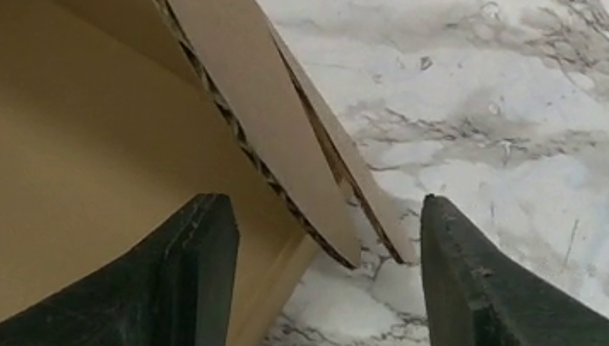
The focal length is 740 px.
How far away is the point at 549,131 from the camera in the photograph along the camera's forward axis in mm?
357

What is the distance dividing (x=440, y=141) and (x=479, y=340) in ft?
0.944

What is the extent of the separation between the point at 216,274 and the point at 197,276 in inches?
0.65

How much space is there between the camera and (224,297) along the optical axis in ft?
0.432

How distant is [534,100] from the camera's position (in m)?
0.361

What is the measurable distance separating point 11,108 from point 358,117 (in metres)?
0.179

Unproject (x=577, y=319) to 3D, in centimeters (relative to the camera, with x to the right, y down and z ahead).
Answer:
(3.1, 1.7, 8.4)

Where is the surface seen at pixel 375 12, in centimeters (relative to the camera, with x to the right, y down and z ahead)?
(3.7, -8.3, 38.0)

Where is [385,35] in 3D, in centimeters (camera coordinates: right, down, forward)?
(4.2, -7.1, 37.7)

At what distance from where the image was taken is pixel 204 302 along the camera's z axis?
112 mm

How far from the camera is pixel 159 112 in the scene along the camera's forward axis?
1.242 ft

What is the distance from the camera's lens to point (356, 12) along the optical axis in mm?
381

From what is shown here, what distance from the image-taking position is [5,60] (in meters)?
0.395

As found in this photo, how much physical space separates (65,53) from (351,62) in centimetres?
14.9

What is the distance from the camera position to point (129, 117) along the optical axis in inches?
14.96

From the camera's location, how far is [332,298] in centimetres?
35.1

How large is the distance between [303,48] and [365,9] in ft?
0.126
